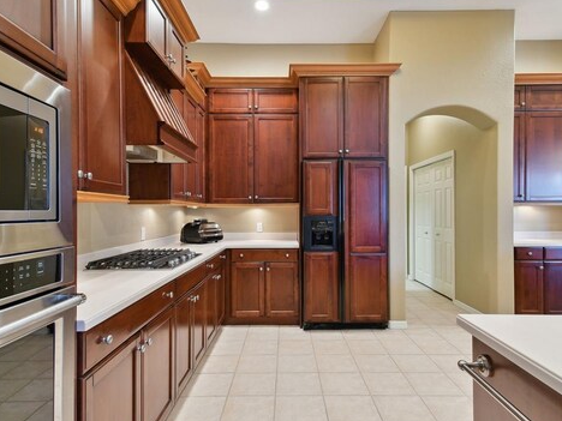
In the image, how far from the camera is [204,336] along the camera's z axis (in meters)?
2.94

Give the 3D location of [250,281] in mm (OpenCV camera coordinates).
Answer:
(-352, 815, 3914)

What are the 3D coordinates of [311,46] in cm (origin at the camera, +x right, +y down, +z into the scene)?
(42, -224, 461)

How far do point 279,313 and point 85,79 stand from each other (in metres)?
3.03

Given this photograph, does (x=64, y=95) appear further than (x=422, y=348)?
No

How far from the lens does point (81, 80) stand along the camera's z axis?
1666 mm

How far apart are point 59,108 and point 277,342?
3.00m

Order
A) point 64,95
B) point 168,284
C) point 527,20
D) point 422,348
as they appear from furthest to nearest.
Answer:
point 527,20 > point 422,348 > point 168,284 > point 64,95

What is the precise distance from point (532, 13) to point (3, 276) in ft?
17.7

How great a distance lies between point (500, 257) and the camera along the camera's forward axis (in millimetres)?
3868

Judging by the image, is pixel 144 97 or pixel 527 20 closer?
pixel 144 97

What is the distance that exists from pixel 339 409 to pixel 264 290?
5.82ft

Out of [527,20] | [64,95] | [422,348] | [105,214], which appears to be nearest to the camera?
[64,95]

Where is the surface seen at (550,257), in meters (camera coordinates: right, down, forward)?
(3.12, 0.54, 3.91)

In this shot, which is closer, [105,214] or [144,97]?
[144,97]

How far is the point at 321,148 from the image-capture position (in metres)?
3.86

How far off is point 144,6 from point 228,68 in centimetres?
251

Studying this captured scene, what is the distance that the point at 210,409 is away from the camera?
2297 mm

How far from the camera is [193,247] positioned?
3603 mm

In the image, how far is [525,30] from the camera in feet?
14.2

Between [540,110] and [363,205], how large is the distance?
2.63 meters

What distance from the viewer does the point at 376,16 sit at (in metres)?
3.96

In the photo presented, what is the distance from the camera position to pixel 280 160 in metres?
4.19
